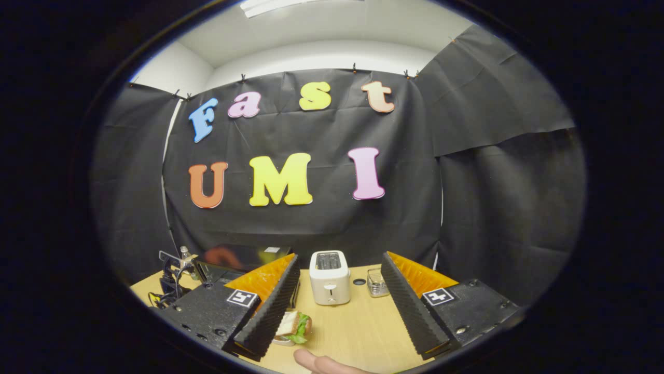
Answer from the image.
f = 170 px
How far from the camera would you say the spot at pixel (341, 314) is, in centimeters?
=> 39 cm.
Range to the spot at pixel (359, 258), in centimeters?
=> 82 cm.
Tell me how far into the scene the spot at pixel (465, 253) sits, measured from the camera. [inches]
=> 23 in.
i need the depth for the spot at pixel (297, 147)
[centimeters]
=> 84 cm.
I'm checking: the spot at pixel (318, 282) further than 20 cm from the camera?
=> Yep.
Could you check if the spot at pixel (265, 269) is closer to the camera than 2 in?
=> Nope.
